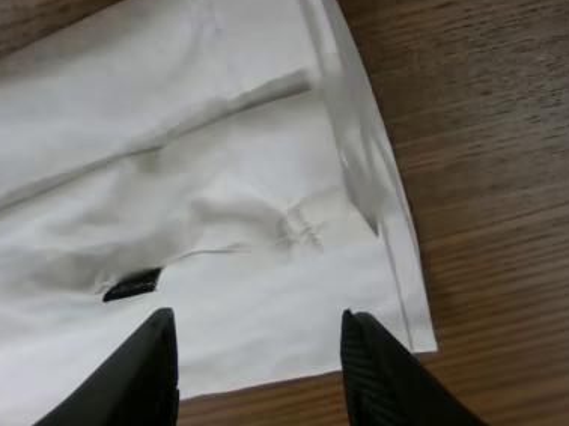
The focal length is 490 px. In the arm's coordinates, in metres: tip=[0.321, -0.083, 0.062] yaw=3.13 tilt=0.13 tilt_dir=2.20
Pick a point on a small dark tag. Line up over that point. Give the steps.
Small dark tag: pixel (140, 283)
Spot straight below the gripper: (256, 169)
Offset right in the picture ≈ -0.041 m
Offset up in the picture ≈ -0.048 m
Picture right, in the arm's axes = (cos(yaw), sin(yaw)) = (cos(3.13), sin(3.13)) = (-1.000, 0.012)
Picture up, in the arm's axes = (-sin(yaw), cos(yaw)) = (-0.012, -1.000)
Move = offset right * picture right + offset up * picture up = -0.041 * (-1.000, 0.012) + (-0.048) * (-0.012, -1.000) = (0.042, 0.048) m
Target = tip + move = (0.321, -0.083) + (0.042, 0.048) = (0.363, -0.035) m
Distance to move = sqrt(0.042^2 + 0.048^2) = 0.064 m
Lined up before moving (within 0.02 m)? 0.064 >= 0.02, so no
